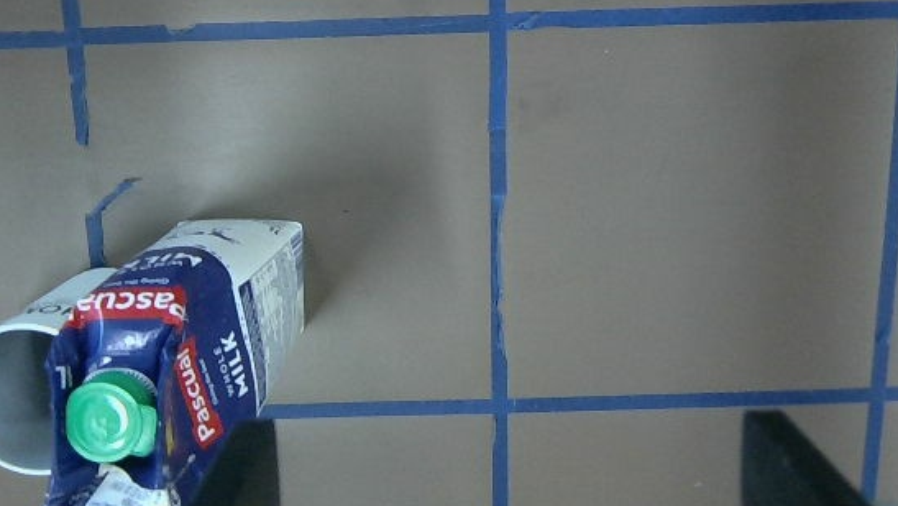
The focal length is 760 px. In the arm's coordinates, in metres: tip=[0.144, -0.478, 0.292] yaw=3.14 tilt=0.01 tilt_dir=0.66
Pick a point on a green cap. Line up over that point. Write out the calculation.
Green cap: pixel (110, 414)
Spot straight below the gripper: (472, 195)
Error right in the picture ≈ -0.135 m
Error up in the picture ≈ -0.044 m
Picture right, in the arm's axes = (cos(yaw), sin(yaw)) = (cos(3.14), sin(3.14)) = (-1.000, 0.002)
Picture up, in the arm's axes = (-sin(yaw), cos(yaw)) = (-0.002, -1.000)
Move = error right × picture right + error up × picture up = -0.135 × (-1.000, 0.002) + (-0.044) × (-0.002, -1.000) = (0.135, 0.044) m
Target = tip + move = (0.144, -0.478) + (0.135, 0.044) = (0.279, -0.434) m
Length of the move = √(0.135² + 0.044²) = 0.142 m
Lined up before moving (within 0.02 m)? 0.142 ≥ 0.02, so no
